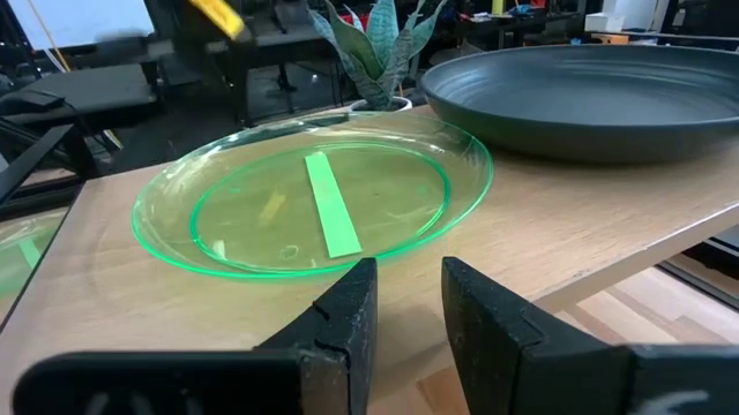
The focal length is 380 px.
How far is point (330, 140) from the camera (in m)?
0.243
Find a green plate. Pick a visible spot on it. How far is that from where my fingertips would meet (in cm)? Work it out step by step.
Where the fingertips would meet: pixel (413, 272), depth ~ 10.9 cm
Green plate: pixel (312, 208), depth ~ 17.8 cm
Ahead = object depth - fingertip depth = 17.8 - 10.9 = 6.9 cm
Right of the fingertips ~ -4.1 cm
Down from the fingertips ~ -1.8 cm
Distance = sqrt(ahead**2 + right**2 + down**2) = sqrt(6.9**2 + (-4.1)**2 + (-1.8)**2) = 8.2 cm
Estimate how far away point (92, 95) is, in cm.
85.2
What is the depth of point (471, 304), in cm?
8.1
